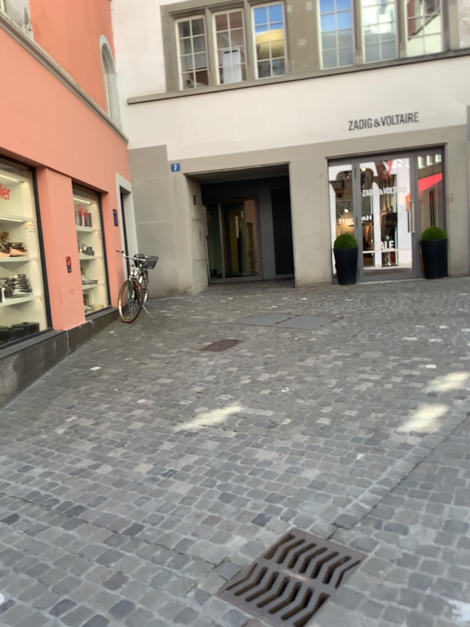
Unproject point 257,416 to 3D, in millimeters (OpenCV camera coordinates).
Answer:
(152, 757, 3758)

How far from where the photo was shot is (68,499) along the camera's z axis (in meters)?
2.83

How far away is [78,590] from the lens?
2080 mm

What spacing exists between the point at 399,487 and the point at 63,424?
2.55 meters

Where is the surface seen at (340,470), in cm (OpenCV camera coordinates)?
(57, 87, 285)

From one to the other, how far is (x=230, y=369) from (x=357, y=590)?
3.08 meters

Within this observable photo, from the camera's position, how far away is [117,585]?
82.1 inches

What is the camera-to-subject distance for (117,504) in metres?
2.73

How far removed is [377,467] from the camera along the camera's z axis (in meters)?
2.83

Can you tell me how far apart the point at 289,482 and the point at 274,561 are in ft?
2.06

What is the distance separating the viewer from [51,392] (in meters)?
4.78

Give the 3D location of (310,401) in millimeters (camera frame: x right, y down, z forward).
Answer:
(567, 681, 3928)

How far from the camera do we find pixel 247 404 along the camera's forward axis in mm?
4023

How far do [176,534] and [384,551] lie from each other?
3.06ft

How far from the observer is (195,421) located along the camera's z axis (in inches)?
149

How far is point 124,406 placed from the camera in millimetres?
4250

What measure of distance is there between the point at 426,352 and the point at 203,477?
280 centimetres
